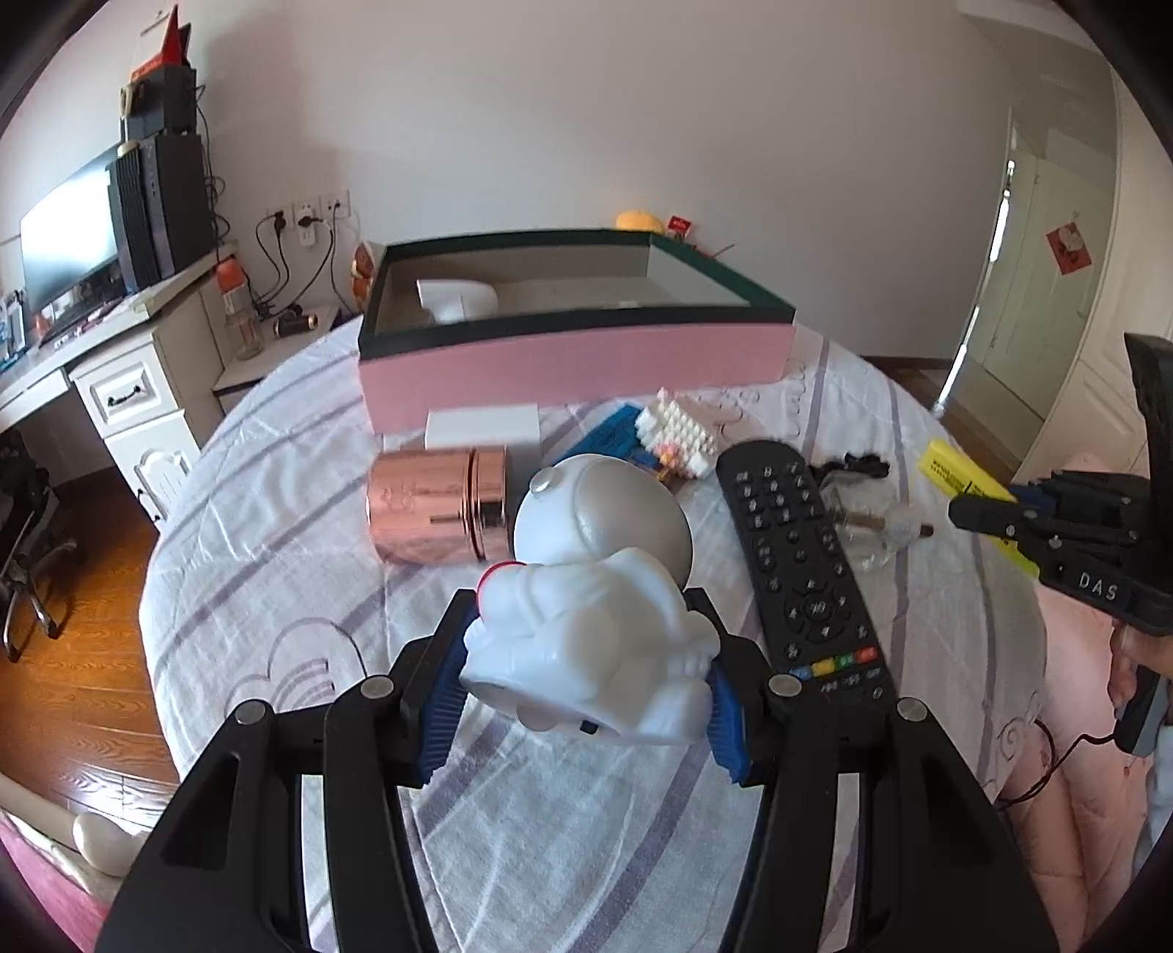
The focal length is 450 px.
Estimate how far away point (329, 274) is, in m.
1.063
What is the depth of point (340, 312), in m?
1.140
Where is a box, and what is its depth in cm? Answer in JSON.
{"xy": [600, 312], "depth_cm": 23.3}
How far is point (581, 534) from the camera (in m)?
0.093
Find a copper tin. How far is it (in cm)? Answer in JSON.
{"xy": [433, 504], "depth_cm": 15.1}
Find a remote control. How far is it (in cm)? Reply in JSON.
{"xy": [816, 623], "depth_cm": 14.3}
